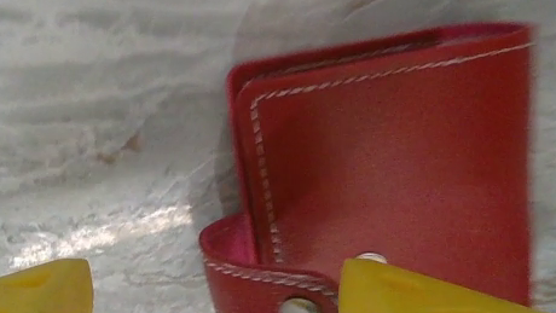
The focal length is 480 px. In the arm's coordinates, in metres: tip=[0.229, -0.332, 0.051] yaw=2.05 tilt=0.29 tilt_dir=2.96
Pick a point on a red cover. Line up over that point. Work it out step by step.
Red cover: at (384, 148)
Spot straight below the gripper: (191, 208)
Gap right in the image ≈ 0.045 m
Gap up in the image ≈ 0.020 m
Image right, in the arm's axes = (cos(yaw), sin(yaw)) = (cos(2.05), sin(2.05)) = (-0.461, 0.887)
Image up, in the arm's axes = (-sin(yaw), cos(yaw)) = (-0.887, -0.461)
Move = gap right × image right + gap up × image up = 0.045 × (-0.461, 0.887) + 0.020 × (-0.887, -0.461) = (-0.038, 0.031) m
Target = tip + move = (0.229, -0.332) + (-0.038, 0.031) = (0.191, -0.301) m
Distance to move = √((-0.038)² + 0.031²) = 0.049 m
Lined up before the move (within 0.02 m)? 0.049 ≥ 0.02, so no
